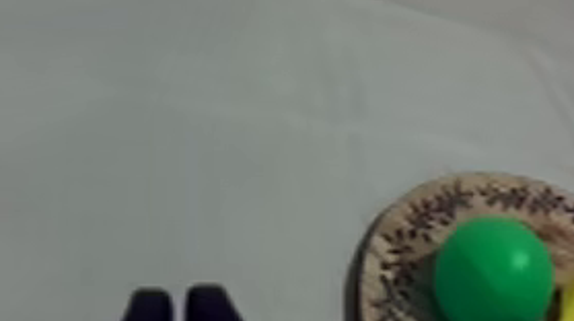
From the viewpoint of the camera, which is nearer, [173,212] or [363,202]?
[173,212]

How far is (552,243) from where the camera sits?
20.18 inches

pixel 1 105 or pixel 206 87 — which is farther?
pixel 206 87

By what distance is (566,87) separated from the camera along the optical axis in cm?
73.0

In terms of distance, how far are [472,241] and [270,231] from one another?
0.357ft

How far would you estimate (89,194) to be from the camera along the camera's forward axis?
15.78 inches

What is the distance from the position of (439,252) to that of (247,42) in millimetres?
232

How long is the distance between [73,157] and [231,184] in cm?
9.1

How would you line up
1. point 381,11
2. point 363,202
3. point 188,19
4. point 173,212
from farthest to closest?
1. point 381,11
2. point 188,19
3. point 363,202
4. point 173,212

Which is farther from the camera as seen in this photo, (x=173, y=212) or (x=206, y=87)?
(x=206, y=87)

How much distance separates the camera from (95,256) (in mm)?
370

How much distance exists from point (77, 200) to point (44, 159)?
34mm

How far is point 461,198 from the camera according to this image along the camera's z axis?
0.50 meters

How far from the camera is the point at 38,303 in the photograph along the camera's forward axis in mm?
335

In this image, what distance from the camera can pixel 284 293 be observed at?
1.309 ft

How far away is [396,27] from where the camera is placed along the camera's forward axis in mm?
692

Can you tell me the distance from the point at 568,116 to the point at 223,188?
0.38 m

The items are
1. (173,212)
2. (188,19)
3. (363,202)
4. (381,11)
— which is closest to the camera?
(173,212)

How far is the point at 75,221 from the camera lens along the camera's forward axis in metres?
0.38

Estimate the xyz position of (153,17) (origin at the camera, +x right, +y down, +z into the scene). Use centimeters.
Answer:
(-9.6, -10.4, 56.7)

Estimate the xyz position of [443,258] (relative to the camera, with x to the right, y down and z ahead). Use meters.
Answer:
(0.083, 0.051, 0.411)

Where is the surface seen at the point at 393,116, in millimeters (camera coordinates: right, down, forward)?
(77, -31, 573)

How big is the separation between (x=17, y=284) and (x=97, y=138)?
0.12 m
